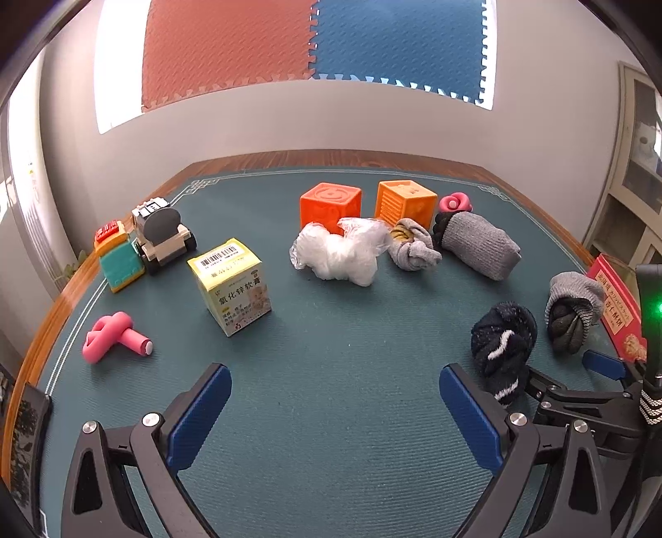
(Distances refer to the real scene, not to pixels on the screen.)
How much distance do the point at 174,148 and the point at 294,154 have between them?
1.389 feet

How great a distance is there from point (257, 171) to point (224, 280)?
0.446 meters

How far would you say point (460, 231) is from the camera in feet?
0.824

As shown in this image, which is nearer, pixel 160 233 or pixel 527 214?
pixel 160 233

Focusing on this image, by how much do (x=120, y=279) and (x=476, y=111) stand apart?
1005 millimetres

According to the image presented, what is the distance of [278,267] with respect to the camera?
0.255 metres

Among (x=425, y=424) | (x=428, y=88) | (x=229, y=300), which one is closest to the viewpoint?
(x=425, y=424)

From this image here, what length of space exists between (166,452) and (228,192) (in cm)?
45.6

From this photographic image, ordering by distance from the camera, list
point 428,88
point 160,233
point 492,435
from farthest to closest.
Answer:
point 428,88, point 160,233, point 492,435

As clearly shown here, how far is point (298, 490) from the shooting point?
111 millimetres

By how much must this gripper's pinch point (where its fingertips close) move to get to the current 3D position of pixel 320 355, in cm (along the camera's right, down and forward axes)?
(-1.0, 1.3, 5.1)

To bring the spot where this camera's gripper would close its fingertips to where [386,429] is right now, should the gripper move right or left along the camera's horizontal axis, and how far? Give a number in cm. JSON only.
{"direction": "right", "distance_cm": 3.3}

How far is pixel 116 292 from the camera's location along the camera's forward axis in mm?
222

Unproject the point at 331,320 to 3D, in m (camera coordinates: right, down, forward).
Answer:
(-0.002, 0.025, 0.206)

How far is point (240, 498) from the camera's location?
0.103 metres

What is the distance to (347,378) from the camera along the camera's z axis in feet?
0.551

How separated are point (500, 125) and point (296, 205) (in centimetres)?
82.9

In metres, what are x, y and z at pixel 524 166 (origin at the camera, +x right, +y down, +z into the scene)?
(0.759, -0.496, 0.715)

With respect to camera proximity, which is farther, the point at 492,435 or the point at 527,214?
the point at 527,214

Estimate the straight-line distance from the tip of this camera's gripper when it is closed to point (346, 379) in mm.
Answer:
46

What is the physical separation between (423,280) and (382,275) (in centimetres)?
4.2

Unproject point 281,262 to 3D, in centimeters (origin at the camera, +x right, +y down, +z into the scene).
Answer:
(-5.5, -2.9, 26.2)

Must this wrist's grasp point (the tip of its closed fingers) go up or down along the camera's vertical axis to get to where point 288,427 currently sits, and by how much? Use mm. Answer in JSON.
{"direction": "down", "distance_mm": 50}

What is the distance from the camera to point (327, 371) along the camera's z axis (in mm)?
172

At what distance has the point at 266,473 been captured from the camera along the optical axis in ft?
0.383

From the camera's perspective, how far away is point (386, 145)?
2.289ft

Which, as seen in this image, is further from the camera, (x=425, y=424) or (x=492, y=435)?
(x=425, y=424)
